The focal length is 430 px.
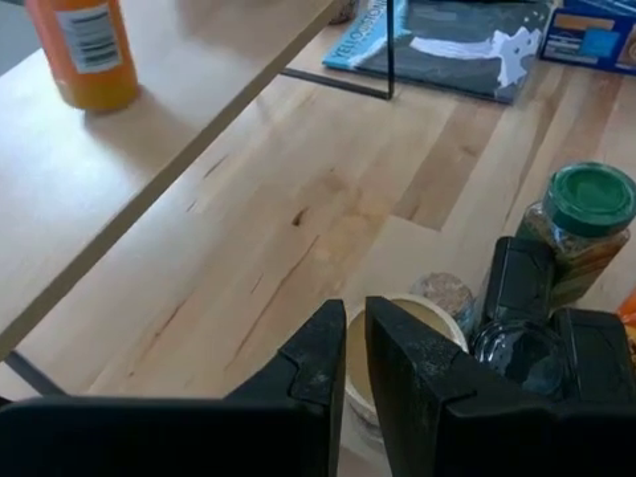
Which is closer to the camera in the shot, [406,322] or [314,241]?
[406,322]

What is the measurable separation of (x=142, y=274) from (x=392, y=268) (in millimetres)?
216

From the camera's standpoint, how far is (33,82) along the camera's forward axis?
298mm

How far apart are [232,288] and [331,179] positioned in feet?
0.45

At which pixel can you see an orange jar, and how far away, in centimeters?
(84, 49), 24.0 centimeters

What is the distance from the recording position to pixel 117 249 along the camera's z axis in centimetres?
39.3

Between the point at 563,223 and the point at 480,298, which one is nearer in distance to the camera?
the point at 563,223

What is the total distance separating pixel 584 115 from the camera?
40.7cm

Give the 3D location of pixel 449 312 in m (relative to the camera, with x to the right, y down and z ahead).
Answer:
(0.077, 0.043, 0.251)

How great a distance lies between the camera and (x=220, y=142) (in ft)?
1.51

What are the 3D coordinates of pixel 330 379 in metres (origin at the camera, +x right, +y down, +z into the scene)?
(0.002, 0.021, 0.064)

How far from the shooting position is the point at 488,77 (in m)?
0.45

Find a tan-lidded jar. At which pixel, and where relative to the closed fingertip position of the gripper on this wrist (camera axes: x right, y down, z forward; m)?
[357,361], offset (0.009, 0.035, 0.082)

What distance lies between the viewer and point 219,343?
0.33m

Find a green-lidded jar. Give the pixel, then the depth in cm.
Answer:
[579,228], 22.9 cm

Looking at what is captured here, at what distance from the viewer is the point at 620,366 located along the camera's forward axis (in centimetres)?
20.3

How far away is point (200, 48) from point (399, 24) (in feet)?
1.06

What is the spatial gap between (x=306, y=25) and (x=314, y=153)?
150 millimetres

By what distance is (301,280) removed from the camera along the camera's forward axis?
0.35 meters

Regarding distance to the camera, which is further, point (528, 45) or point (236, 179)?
point (528, 45)
